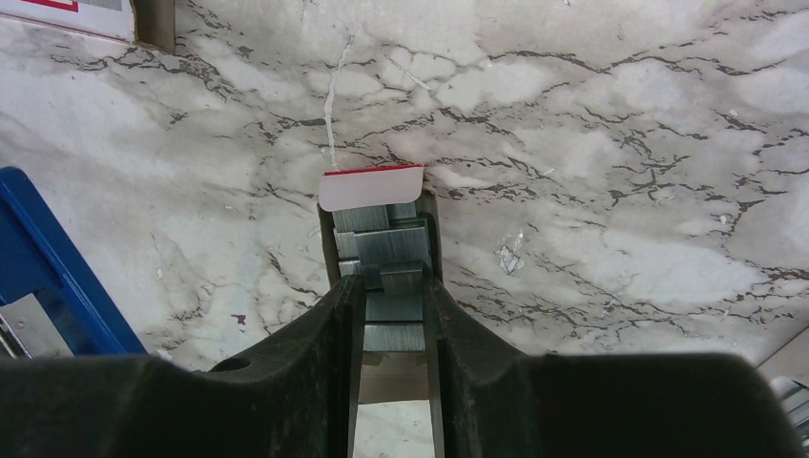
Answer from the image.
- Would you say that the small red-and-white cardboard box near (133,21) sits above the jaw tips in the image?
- Yes
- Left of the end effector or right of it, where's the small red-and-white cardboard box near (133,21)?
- Left
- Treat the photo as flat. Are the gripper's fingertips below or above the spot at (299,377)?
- Above
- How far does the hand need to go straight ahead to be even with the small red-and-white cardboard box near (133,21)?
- 4.5 centimeters
